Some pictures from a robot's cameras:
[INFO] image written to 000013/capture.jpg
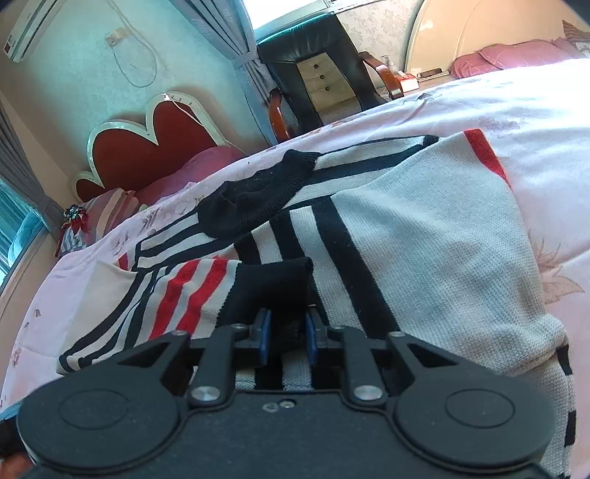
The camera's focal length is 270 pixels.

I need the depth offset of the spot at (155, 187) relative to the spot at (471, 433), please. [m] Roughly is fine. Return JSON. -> {"answer_m": 1.59}
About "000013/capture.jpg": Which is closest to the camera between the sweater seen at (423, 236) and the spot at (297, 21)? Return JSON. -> {"answer": "sweater seen at (423, 236)"}
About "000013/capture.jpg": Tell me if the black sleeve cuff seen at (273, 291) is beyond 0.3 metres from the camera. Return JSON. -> {"answer": false}
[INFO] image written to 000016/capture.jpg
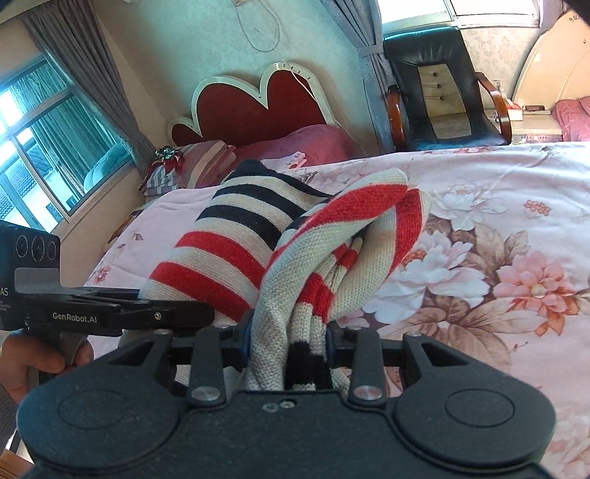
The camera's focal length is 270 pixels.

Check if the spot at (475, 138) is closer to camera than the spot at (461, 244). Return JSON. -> {"answer": false}
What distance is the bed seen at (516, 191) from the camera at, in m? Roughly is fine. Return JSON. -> {"answer_m": 0.26}
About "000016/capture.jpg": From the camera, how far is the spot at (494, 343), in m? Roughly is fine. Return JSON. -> {"answer_m": 0.18}
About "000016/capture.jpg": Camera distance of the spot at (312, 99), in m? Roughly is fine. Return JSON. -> {"answer_m": 1.48}
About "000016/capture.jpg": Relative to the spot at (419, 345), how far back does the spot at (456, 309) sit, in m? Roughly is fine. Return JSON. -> {"answer_m": 0.14}
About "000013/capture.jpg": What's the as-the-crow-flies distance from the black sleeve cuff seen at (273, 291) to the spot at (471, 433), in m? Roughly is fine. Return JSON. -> {"answer_m": 0.11}
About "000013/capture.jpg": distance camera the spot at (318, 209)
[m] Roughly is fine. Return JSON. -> {"answer_m": 0.22}
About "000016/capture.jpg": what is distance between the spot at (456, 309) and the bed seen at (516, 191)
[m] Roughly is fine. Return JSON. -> {"answer_m": 0.20}
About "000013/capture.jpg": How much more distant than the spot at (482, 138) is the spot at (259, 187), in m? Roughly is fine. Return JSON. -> {"answer_m": 0.13}
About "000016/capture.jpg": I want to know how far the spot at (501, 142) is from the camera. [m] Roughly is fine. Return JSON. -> {"answer_m": 0.80}
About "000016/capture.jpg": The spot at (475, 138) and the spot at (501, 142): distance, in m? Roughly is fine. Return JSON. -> {"answer_m": 0.12}
